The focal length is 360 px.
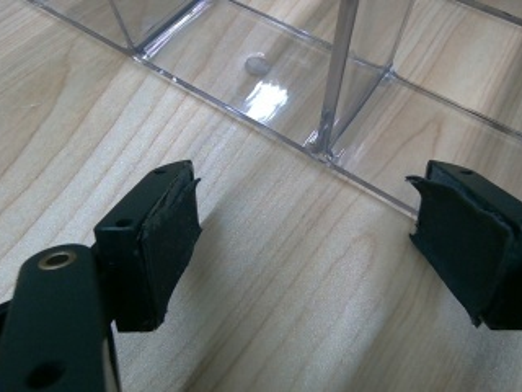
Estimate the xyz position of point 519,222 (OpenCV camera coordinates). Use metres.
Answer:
(0.048, 0.005, 0.062)

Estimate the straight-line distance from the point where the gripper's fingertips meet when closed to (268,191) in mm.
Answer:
16

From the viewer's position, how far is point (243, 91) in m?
0.13

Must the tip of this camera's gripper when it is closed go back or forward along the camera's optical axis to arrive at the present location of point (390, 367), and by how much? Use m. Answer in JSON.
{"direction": "back", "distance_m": 0.023}

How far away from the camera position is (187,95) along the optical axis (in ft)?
0.43

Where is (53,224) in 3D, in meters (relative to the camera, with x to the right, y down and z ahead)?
(-0.062, 0.009, 0.111)

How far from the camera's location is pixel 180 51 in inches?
5.52

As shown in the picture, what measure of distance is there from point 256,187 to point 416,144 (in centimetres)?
5.6

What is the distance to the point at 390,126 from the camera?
0.393 ft

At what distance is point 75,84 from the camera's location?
0.444 feet

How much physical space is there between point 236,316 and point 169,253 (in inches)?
1.18

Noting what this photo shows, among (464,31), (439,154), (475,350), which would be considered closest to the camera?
(475,350)

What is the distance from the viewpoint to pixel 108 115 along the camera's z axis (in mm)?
128

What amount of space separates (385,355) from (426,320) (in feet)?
0.05

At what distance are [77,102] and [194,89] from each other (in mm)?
42

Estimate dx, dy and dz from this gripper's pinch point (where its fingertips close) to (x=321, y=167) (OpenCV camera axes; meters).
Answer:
(0.002, -0.011, 0.004)

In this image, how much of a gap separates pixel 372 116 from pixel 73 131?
0.10m

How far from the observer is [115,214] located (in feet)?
0.23

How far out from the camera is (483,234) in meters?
0.07

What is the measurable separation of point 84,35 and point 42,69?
21 mm

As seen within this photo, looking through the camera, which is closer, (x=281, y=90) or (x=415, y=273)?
(x=415, y=273)

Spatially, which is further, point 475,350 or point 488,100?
point 488,100

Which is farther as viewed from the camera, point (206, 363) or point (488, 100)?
point (488, 100)

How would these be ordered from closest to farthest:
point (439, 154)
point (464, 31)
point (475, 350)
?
point (475, 350) → point (439, 154) → point (464, 31)

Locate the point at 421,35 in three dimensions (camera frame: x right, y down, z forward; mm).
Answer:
(65, -65, 139)

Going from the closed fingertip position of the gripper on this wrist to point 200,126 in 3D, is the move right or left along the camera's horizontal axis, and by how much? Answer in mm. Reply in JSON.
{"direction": "left", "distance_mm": 39}

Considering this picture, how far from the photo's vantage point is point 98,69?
0.452 feet
